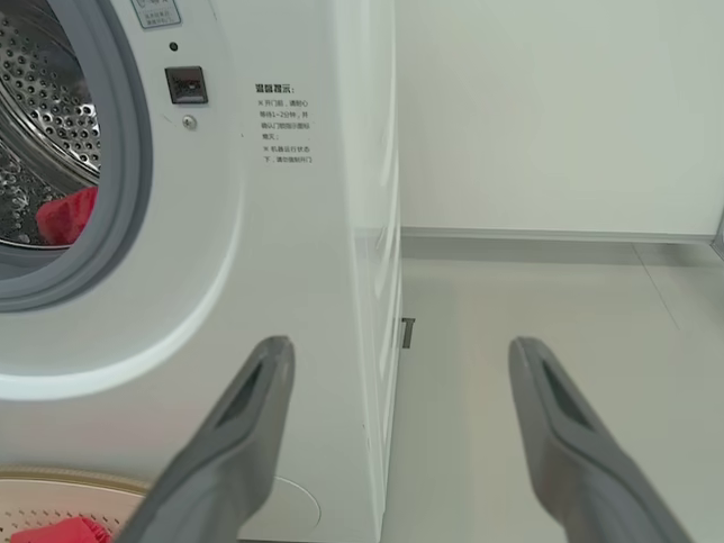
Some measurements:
Tell me how far into the scene the spot at pixel (x=106, y=341) sits, measured from the camera.
44.3 cm
Report the depth value at the spot at pixel (x=171, y=413).
45.0 cm
Estimate the distance from the camera to the spot at pixel (x=452, y=391).
77.2 cm
Tell me the distance from the camera to the spot at pixel (x=165, y=318).
42.8 cm
